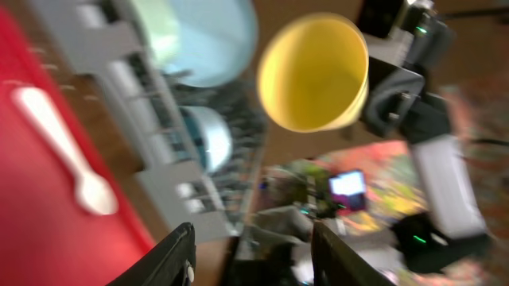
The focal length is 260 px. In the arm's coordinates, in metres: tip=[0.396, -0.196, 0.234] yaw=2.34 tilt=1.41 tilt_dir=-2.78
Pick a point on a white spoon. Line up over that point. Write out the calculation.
White spoon: pixel (96, 199)
Spot straight below the gripper: left of the image
Error right in the image ≈ 0.095 m
Error up in the image ≈ 0.101 m
Image right, in the arm's axes = (cos(yaw), sin(yaw)) = (cos(2.34), sin(2.34)) = (-0.696, 0.718)
Image up, in the arm's axes = (-sin(yaw), cos(yaw)) = (-0.718, -0.696)
Move = error right × image right + error up × image up = 0.095 × (-0.696, 0.718) + 0.101 × (-0.718, -0.696) = (-0.139, -0.002) m
Goal = tip + move = (0.396, -0.196) + (-0.139, -0.002) = (0.257, -0.198) m
Length of the move = √((-0.139)² + (-0.002)²) = 0.139 m
Lined up before moving (within 0.02 m)? 0.139 ≥ 0.02, so no
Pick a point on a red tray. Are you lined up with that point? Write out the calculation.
Red tray: pixel (67, 247)
Spot straight below the gripper: left of the image
Error right in the image ≈ 0.093 m
Error up in the image ≈ 0.046 m
Image right, in the arm's axes = (cos(yaw), sin(yaw)) = (cos(2.34), sin(2.34)) = (-0.696, 0.718)
Image up, in the arm's axes = (-sin(yaw), cos(yaw)) = (-0.718, -0.696)
Move = error right × image right + error up × image up = 0.093 × (-0.696, 0.718) + 0.046 × (-0.718, -0.696) = (-0.098, 0.035) m
Goal = tip + move = (0.396, -0.196) + (-0.098, 0.035) = (0.298, -0.161) m
Length of the move = √((-0.098)² + 0.035²) = 0.104 m
Lined up (within 0.02 m)? 0.104 ≥ 0.02, so no
